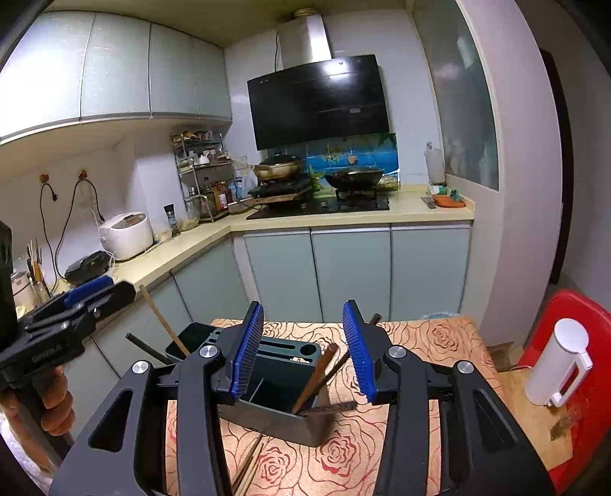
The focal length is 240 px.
In camera coordinates, the point at 441,162 has a depth of 117.0 cm.
Depth comparison of the point at 415,346 and the point at 115,204: the farther is the point at 115,204.
The picture puts the point at 432,163 at a depth of 120.3 cm.
